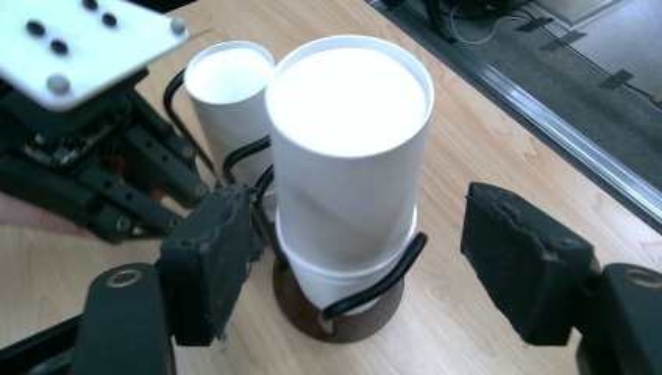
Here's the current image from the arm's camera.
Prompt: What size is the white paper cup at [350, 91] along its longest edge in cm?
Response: 11.4 centimeters

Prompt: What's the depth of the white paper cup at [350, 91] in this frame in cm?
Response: 13.4 centimeters

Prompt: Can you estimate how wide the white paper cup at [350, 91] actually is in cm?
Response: 6.0 centimeters

